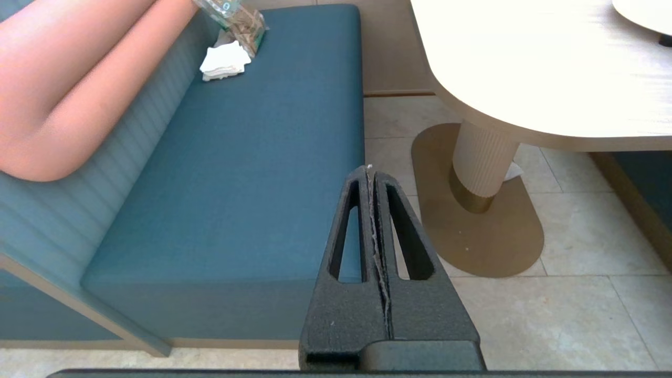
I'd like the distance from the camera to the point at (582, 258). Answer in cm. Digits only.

107.1

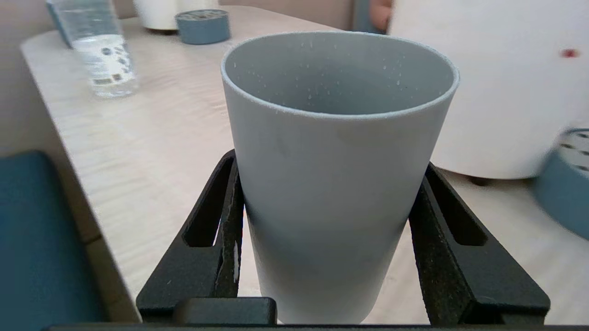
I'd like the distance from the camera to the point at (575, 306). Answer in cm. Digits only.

21.3

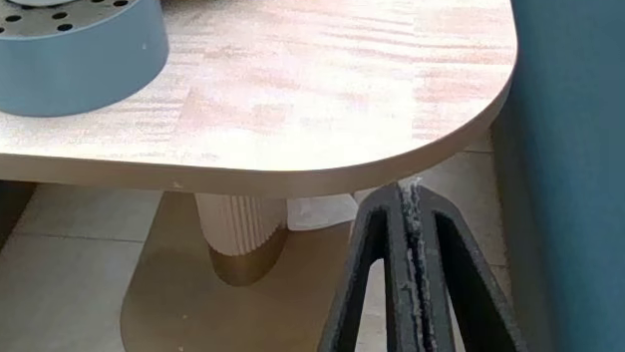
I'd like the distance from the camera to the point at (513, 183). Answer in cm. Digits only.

93.9

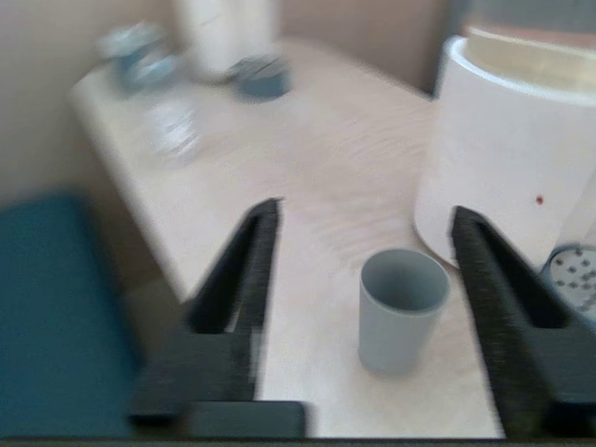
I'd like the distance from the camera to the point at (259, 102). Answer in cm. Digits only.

92.5

